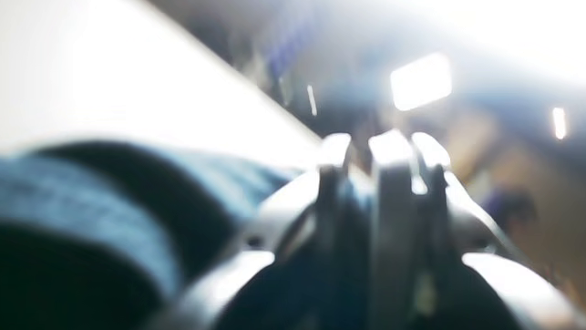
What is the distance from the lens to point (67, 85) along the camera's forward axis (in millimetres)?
469

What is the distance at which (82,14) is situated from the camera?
1.580 feet

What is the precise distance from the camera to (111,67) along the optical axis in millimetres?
478

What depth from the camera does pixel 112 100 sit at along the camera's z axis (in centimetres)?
47.3

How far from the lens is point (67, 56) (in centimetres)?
47.3
